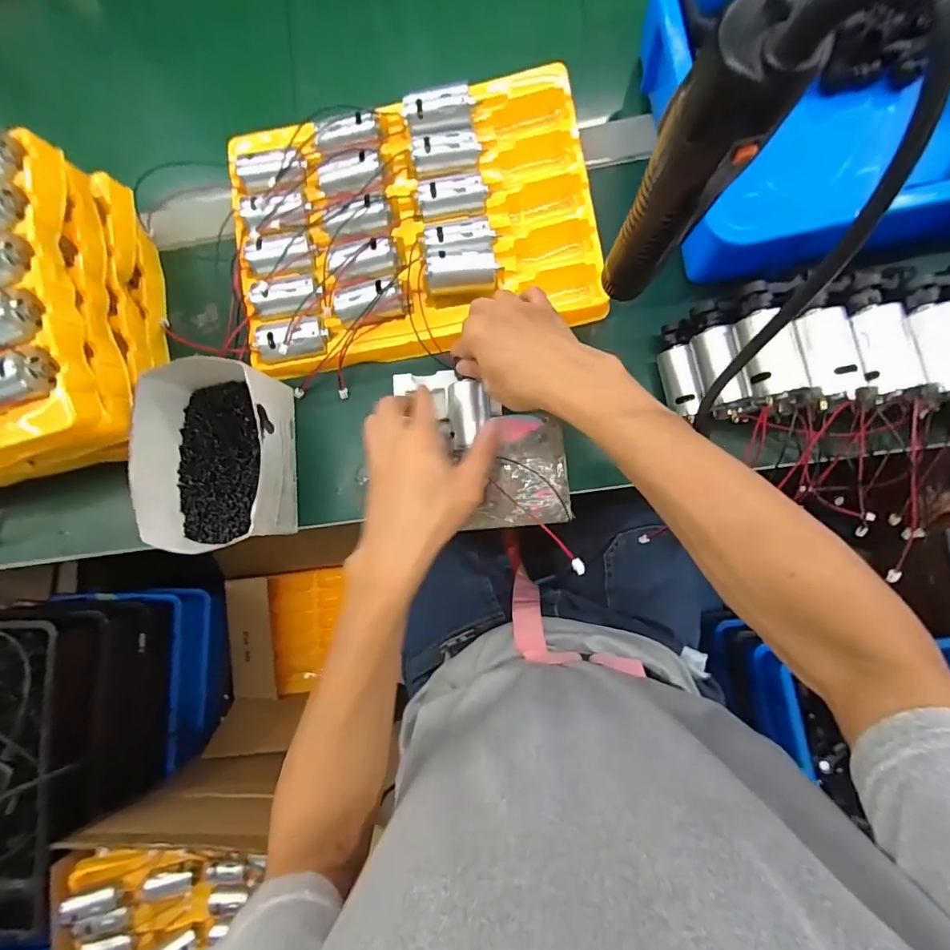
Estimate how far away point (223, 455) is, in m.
0.37
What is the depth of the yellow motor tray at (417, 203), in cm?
42.4
